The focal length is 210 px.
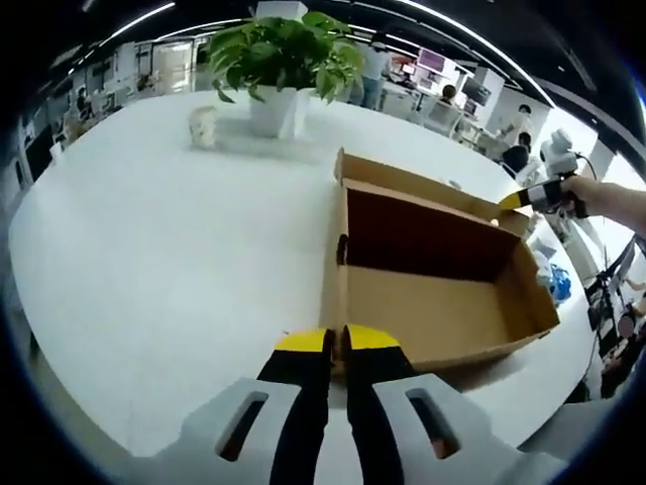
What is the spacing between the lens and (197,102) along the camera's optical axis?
2.117 feet

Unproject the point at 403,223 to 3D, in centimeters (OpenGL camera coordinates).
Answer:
(7.9, 1.2, -23.0)

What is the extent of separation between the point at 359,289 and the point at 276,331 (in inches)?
3.97

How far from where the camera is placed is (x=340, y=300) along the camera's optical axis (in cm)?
12.0

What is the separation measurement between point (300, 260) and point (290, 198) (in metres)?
0.113

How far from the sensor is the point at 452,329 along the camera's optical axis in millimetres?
210

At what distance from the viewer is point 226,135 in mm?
432

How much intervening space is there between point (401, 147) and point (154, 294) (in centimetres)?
67.0

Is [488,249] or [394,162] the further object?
[394,162]

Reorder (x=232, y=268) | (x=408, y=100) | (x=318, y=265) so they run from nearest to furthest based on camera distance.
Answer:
(x=232, y=268), (x=318, y=265), (x=408, y=100)

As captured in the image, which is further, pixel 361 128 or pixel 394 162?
pixel 361 128

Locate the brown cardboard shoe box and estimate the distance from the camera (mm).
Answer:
[434,303], 232 mm

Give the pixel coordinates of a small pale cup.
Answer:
(203,125)

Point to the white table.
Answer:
(172, 263)

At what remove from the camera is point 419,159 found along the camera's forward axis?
55.5cm

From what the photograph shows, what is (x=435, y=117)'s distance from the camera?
2.150 m

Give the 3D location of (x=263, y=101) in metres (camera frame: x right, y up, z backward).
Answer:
(-0.138, 0.268, -0.357)

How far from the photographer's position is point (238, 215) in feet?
0.889

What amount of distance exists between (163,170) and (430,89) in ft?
11.665

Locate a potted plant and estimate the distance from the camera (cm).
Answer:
(278, 61), 29.5 cm

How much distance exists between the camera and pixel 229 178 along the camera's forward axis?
12.72 inches
